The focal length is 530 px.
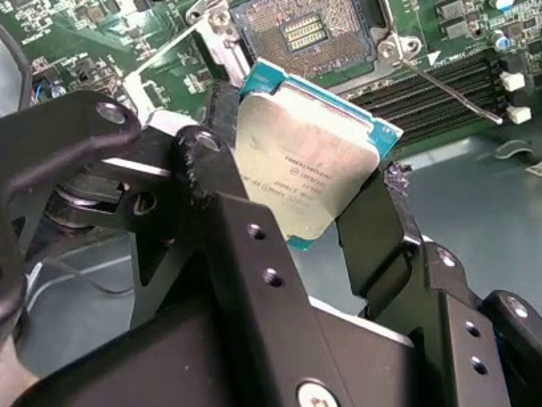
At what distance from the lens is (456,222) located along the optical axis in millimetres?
257

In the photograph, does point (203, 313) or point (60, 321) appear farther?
point (60, 321)

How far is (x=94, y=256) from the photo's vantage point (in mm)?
359

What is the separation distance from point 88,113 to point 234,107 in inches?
1.76

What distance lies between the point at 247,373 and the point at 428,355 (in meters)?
0.038

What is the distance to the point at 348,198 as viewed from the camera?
0.153 metres

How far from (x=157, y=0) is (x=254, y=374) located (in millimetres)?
222

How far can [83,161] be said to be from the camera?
9.3 centimetres

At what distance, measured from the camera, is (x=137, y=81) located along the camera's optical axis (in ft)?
0.907

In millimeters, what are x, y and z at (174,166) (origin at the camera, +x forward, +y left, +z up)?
(111, 20, 8)

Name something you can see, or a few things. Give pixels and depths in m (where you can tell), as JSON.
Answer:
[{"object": "thin locking lever", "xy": [468, 103]}, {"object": "cpu", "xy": [311, 162], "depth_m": 0.148}]

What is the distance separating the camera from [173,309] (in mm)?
78

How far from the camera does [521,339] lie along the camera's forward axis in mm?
101

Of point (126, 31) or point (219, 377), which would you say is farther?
point (126, 31)

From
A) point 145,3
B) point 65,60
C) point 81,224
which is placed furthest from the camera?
point 65,60

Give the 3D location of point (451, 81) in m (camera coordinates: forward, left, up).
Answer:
(0.272, -0.094, 0.063)

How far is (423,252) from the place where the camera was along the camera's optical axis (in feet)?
0.392

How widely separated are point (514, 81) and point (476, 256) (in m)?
0.089
